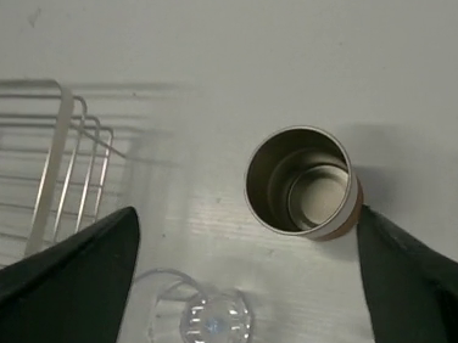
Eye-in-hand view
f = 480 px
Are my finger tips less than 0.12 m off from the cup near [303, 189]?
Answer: No.
